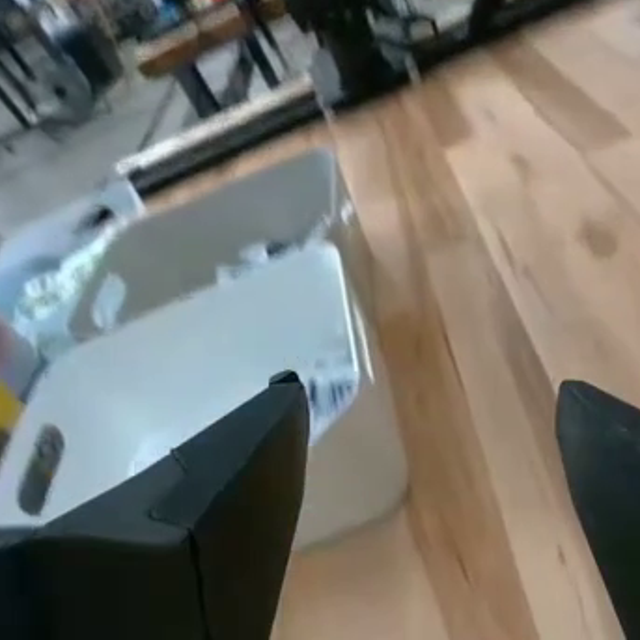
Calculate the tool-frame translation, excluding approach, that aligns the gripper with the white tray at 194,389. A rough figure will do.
Go 5 inches left and 5 inches down.
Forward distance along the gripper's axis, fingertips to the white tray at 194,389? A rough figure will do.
The white tray at 194,389 is 10 inches ahead.
